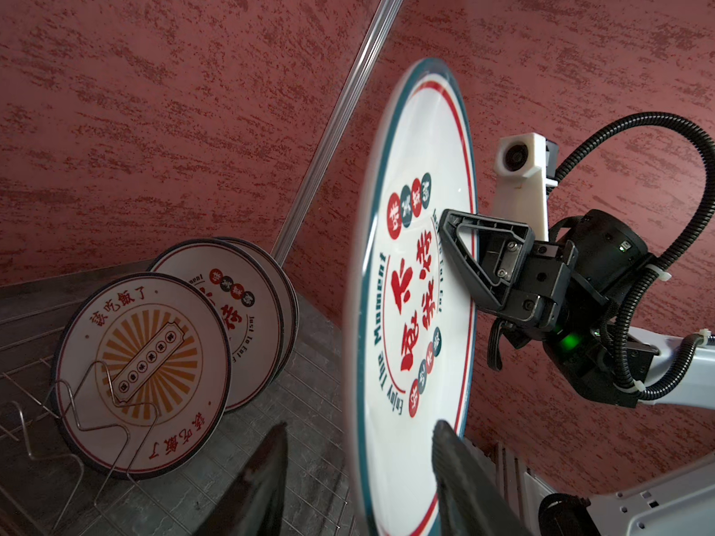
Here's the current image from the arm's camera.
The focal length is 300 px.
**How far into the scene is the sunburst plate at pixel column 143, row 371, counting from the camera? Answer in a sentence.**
In this image, the depth of the sunburst plate at pixel column 143, row 371 is roughly 12.0 inches.

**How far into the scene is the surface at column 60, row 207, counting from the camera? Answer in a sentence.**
In this image, the depth of the surface at column 60, row 207 is roughly 16.5 inches.

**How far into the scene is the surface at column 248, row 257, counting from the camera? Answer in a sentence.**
In this image, the depth of the surface at column 248, row 257 is roughly 14.0 inches.

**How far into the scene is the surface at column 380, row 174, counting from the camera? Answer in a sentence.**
In this image, the depth of the surface at column 380, row 174 is roughly 3.1 inches.

